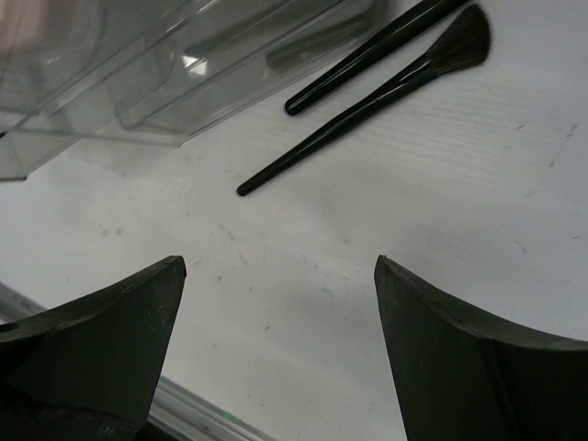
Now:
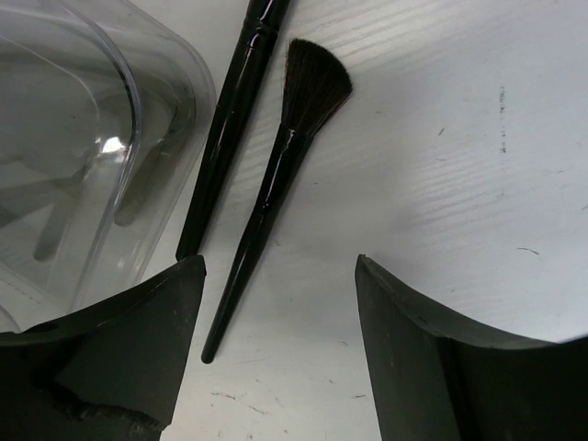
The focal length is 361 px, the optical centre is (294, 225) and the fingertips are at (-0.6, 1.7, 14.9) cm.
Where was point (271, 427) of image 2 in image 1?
[242, 279]
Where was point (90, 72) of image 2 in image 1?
out of view
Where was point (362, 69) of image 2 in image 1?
[502, 51]
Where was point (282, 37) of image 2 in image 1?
out of view
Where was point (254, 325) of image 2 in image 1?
[291, 191]
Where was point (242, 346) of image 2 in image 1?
[270, 201]
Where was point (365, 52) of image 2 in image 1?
[511, 41]
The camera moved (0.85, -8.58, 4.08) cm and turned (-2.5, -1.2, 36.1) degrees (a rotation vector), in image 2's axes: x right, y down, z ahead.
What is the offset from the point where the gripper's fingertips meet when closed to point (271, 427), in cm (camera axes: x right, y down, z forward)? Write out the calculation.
Match in image 1: (242, 279)
Lens distortion: small
Without the rotation = (242, 279) rotated by (2.5, 1.2, -36.1) degrees = (286, 282)
Disparity in y = 282 - 427 = -145 px
Pixels from centre = 282 - 225 = 57 px
Depth = (focal length * move down - pixels from centre * move ahead) / disparity = (361 * (-8.58) - 57 * 4.08) / (-145) = (-3097.38 - 232.56) / (-145) = -3329.94 / (-145) = 23.0 cm
Right of the camera = (x - centre x) * depth / focal length = (271 - 294) * 23.0 / 361 = -1.5 cm
Down from the camera = (y - centre y) * depth / focal length = (427 - 225) * 23.0 / 361 = 12.9 cm
From the fingertips = (right, down, depth) - fingertips = (-1.5, 12.9, 23.0) - (-0.6, 1.7, 14.9) = (-0.9, 11.2, 8.1) cm
If I closed now, would that point be between the fingertips? no
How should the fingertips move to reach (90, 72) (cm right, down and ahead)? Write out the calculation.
Match in image 1: out of view, so can't triangulate
Depth ~ 16.1 cm
Right of the camera ~ -9.2 cm
Down from the camera ~ -7.0 cm
From the fingertips = (right, down, depth) - fingertips = (-9.2, -7.0, 16.1) - (-0.6, 1.7, 14.9) = (-8.6, -8.7, 1.2) cm
If I closed now, would that point be between the fingertips? no
